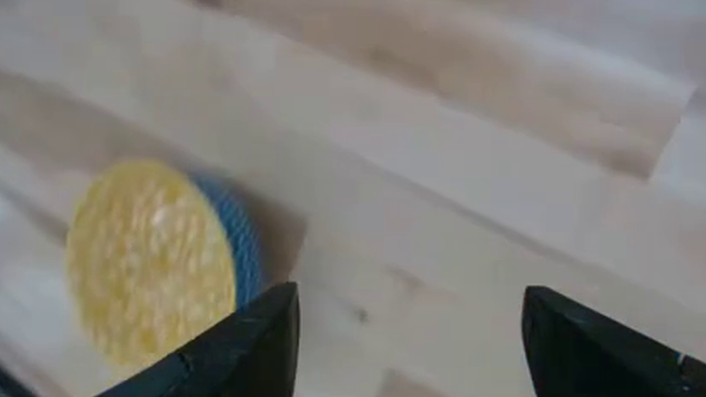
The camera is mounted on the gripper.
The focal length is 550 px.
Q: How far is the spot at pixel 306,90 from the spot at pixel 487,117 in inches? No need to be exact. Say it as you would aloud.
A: Four inches
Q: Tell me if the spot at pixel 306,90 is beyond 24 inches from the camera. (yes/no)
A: No
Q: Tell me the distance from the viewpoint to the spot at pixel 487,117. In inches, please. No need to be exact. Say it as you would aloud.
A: Ten inches
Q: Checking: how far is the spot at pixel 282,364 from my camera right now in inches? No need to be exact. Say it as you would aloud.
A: Four inches
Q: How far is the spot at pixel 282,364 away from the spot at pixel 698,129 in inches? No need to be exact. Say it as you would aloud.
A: Eight inches
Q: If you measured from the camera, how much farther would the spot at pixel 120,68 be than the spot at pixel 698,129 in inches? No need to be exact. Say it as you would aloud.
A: Six inches
